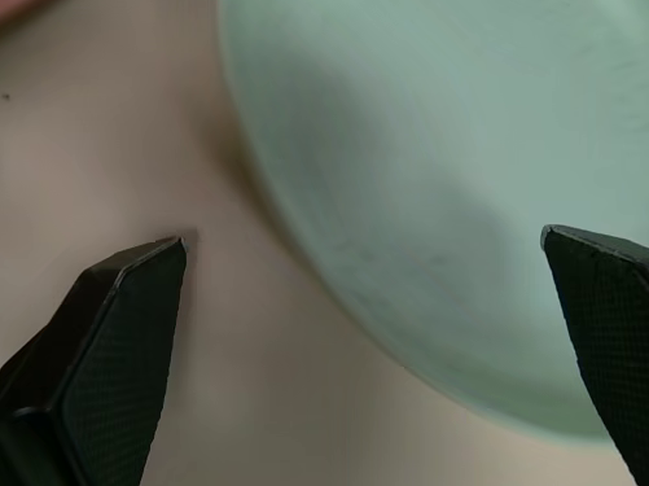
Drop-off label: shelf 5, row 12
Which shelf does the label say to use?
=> The label says to use shelf 5.
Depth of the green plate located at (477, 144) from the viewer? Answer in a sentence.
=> The camera is separated from the green plate located at (477, 144) by 14.3 centimeters.
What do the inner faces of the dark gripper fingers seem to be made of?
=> They seem to be made of a dark, textured rubber or plastic.
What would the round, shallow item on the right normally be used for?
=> It looks like a plate or shallow dish, which is normally used for serving or holding food.
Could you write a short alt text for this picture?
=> Blurry close-up of a pale green dish on a beige surface, with two dark gripper fingers at the lower edges.
